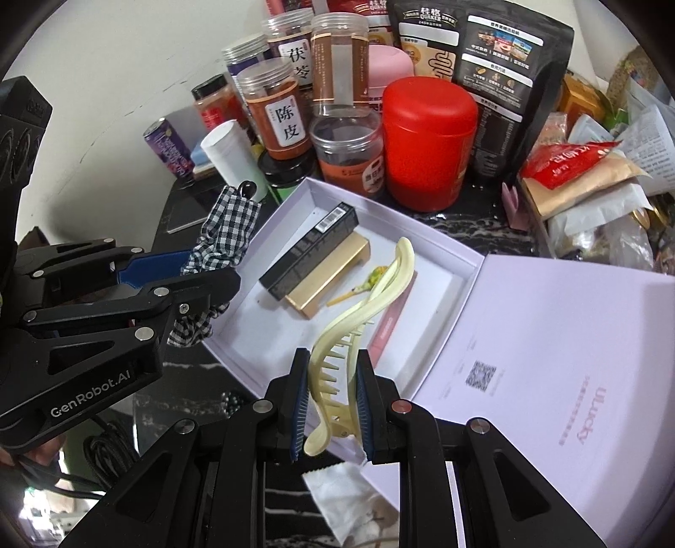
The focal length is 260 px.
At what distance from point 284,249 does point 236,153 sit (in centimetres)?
14.2

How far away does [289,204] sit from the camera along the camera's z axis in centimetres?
28.9

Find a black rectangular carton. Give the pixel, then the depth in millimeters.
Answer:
(310, 249), 239 millimeters

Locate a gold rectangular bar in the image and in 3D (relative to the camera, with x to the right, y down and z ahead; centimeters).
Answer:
(333,274), at (0.1, -1.3, 25.3)

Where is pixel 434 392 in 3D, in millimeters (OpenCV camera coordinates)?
(76, 78, 171)

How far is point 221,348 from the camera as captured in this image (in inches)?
10.28

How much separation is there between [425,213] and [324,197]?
0.130 m

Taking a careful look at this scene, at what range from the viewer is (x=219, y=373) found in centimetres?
28.0

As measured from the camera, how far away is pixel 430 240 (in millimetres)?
250

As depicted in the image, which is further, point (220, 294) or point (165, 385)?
point (165, 385)

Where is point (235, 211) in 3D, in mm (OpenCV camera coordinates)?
(-53, -42, 131)

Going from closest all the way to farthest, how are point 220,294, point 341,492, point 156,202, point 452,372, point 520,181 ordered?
point 220,294 < point 452,372 < point 341,492 < point 520,181 < point 156,202

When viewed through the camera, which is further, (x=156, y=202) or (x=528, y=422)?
(x=156, y=202)

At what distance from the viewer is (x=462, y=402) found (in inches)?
5.89

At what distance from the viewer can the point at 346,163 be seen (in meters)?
0.261

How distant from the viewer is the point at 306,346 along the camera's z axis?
0.888ft

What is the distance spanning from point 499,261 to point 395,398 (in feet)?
0.591

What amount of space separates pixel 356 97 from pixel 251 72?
0.373ft

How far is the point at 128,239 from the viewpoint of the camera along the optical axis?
638 millimetres
